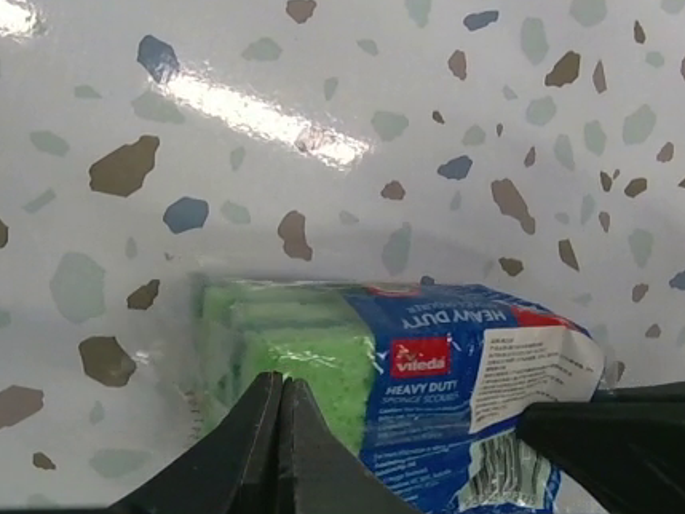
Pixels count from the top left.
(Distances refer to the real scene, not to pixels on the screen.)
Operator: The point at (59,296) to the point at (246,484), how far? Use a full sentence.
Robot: In the real scene, the point at (59,296) and the point at (246,484) are separated by 15cm, point to point.
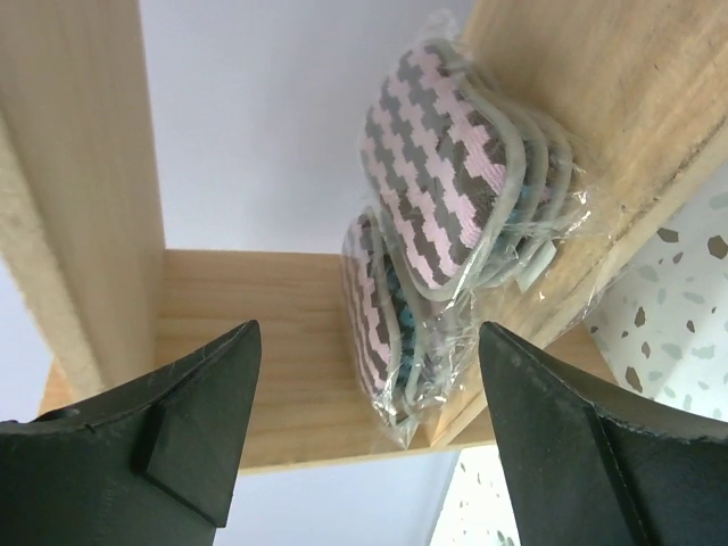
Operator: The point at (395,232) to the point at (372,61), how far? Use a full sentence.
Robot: In the real scene, the point at (395,232) and the point at (372,61) are separated by 28cm, point to point.
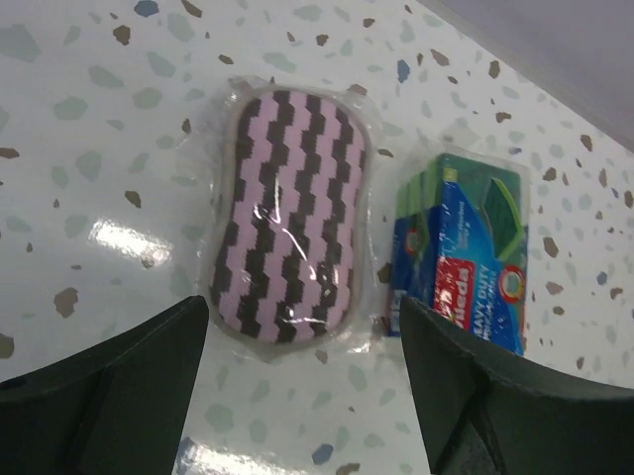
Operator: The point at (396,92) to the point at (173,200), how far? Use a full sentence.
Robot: In the real scene, the point at (396,92) and the point at (173,200) are separated by 20cm, point to point.
